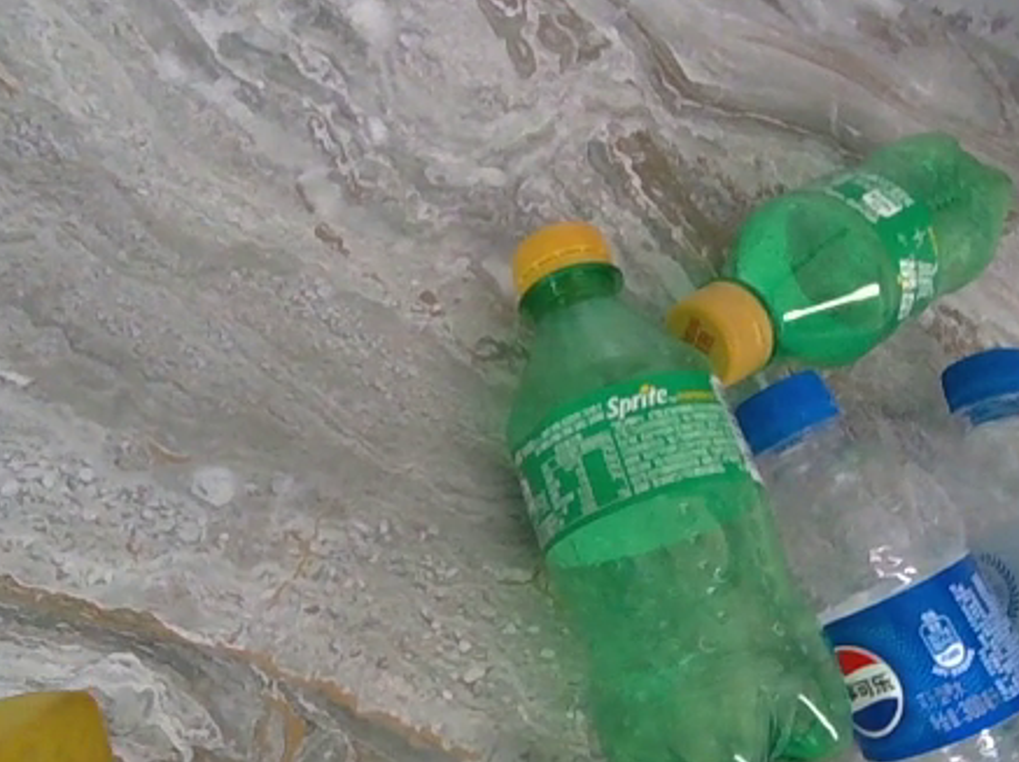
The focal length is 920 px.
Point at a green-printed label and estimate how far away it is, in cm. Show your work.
Location: (642, 439)
Opposite edges: (524, 486), (731, 416)
Apparent size = sqrt((731 - 524)^2 + (486 - 416)^2) = 219 px
Physical size: about 5.7 cm
Depth = focal length * physical size / apparent size = 920 * 5.7 / 219 = 23.9 cm
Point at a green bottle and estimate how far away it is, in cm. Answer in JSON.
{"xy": [714, 683], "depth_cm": 20.7}
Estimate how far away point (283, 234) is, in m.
0.263
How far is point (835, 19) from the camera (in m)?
0.439
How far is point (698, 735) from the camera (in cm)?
20.5
